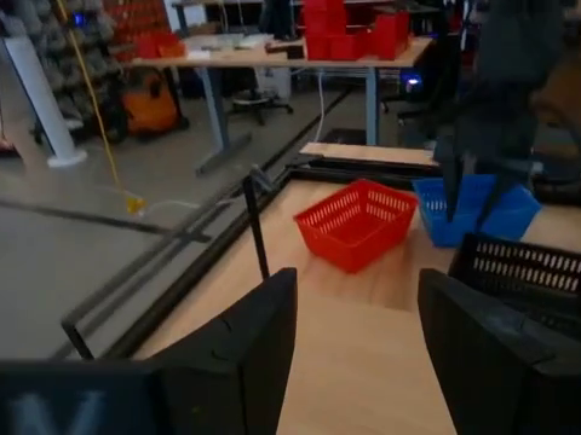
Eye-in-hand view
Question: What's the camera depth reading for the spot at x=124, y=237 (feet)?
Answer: 7.7 ft

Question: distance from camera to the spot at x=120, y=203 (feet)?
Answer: 9.1 ft

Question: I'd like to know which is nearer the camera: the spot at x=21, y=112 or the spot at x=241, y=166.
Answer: the spot at x=241, y=166

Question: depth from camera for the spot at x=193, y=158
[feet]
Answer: 10.9 ft

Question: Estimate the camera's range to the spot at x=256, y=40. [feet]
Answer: 9.5 ft

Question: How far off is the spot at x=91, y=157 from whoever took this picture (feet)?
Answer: 11.7 ft

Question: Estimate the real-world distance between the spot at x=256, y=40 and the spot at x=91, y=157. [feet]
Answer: 5.9 ft

